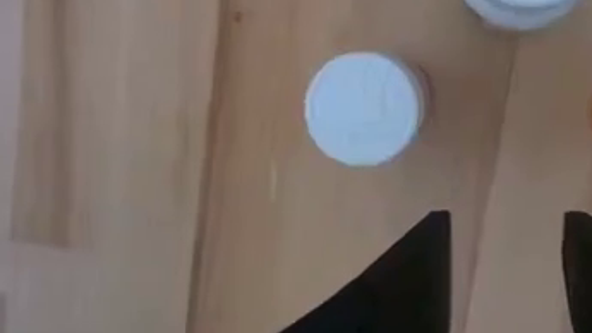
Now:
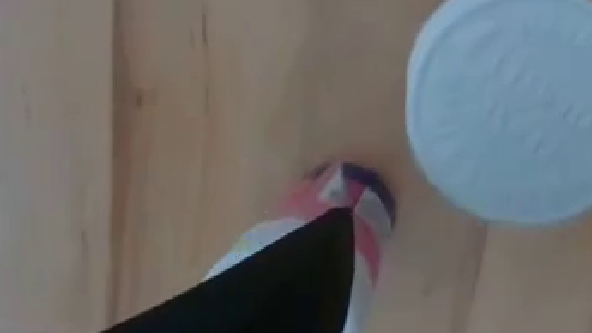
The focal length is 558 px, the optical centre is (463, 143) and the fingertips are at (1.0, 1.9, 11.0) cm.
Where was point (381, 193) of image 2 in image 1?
[425, 75]
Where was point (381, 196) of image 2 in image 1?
[426, 78]
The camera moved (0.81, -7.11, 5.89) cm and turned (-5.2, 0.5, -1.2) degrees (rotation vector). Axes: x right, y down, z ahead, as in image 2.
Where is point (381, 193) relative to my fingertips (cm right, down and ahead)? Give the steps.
Same point in image 1: (425, 75)
Lens distortion: small
With the camera's turn undone = (425, 75) rotated by (5.2, -0.5, 1.2) degrees = (421, 22)
Disparity in y = 22 - 193 = -171 px
Pixels from centre = 22 - 143 = -121 px
Depth = (focal length * move down - pixels from centre * move ahead) / disparity = (558 * (-7.11) - (-121) * 5.89) / (-171) = (-3967.38 - (-712.69)) / (-171) = -3254.69 / (-171) = 19.0 cm
Right of the camera = (x - centre x) * depth / focal length = (381 - 463) * 19.0 / 558 = -2.8 cm
Down from the camera = (y - centre y) * depth / focal length = (193 - 143) * 19.0 / 558 = 1.7 cm
From the fingertips = (right, down, depth) - fingertips = (-2.8, 1.7, 19.0) - (1.0, 1.9, 11.0) = (-3.8, -0.2, 8.0) cm
Would closing now pinch that exact spot? no
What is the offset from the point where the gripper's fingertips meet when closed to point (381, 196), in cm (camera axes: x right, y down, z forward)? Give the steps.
Same point in image 1: (426, 78)
Lens distortion: small
With the camera's turn undone = (426, 78) rotated by (5.2, -0.5, 1.2) degrees = (422, 25)
Disparity in y = 25 - 196 = -171 px
Pixels from centre = 25 - 143 = -118 px
Depth = (focal length * move down - pixels from centre * move ahead) / disparity = (558 * (-7.11) - (-118) * 5.89) / (-171) = (-3967.38 - (-695.02)) / (-171) = -3272.36 / (-171) = 19.1 cm
Right of the camera = (x - centre x) * depth / focal length = (381 - 463) * 19.1 / 558 = -2.8 cm
Down from the camera = (y - centre y) * depth / focal length = (196 - 143) * 19.1 / 558 = 1.8 cm
From the fingertips = (right, down, depth) - fingertips = (-2.8, 1.8, 19.1) - (1.0, 1.9, 11.0) = (-3.8, -0.1, 8.1) cm
Would closing now pinch that exact spot? no
